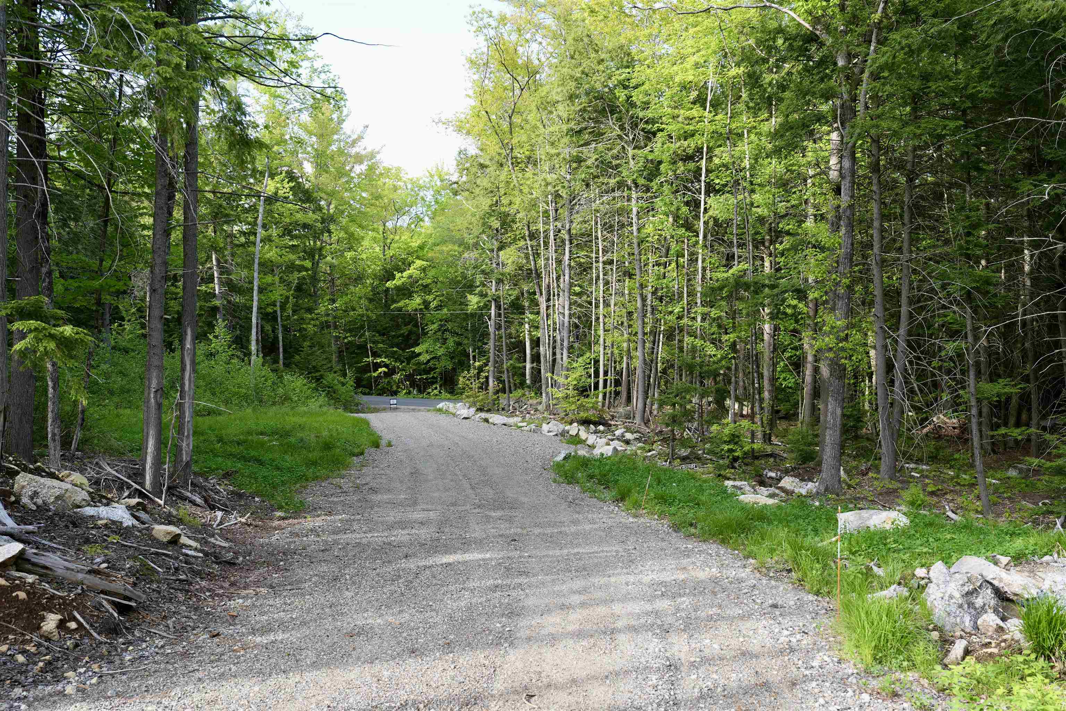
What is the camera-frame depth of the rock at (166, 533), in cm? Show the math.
Edges: (151, 533), (181, 534)
Physical size across the line of sight ≈ 24.2 cm
Apparent size = √((181 − 151)² + (534 − 533)²) = 30 px
Focal length ≈ 920 px
Depth = focal length × physical size ÷ apparent size = 920 × 24.2 ÷ 30 = 742.1 cm
